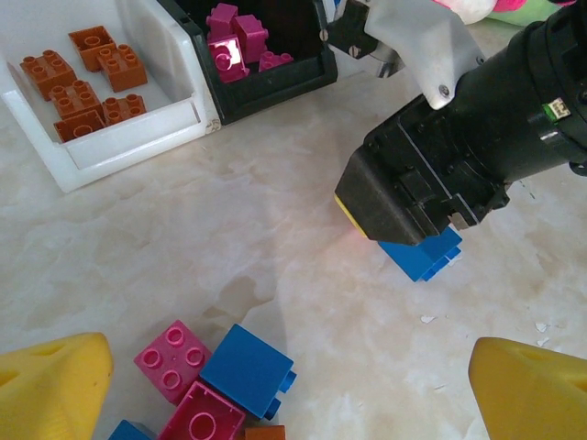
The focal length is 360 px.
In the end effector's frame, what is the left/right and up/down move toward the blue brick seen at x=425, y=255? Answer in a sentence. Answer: The sideways and vertical offset from the gripper's axis to the blue brick seen at x=425, y=255 is 87 mm to the right and 49 mm down.
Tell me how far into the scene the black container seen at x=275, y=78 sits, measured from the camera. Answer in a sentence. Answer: The distance between the lens and the black container seen at x=275, y=78 is 297 mm.
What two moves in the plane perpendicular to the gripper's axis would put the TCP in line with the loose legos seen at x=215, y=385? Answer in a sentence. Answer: The in-plane displacement from the gripper axis to the loose legos seen at x=215, y=385 amounts to 37 mm to the left and 80 mm down.
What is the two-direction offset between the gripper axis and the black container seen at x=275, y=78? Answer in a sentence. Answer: In the tool frame, pointing the fingers straight at the black container seen at x=275, y=78 calls for a shift of 12 mm to the left and 49 mm up.
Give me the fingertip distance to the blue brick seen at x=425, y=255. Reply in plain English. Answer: Straight-line range from the fingertips to the blue brick seen at x=425, y=255: 166 mm.
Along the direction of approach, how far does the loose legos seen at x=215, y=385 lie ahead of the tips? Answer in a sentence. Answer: The along-axis distance from the fingertips to the loose legos seen at x=215, y=385 works out to 56 mm.
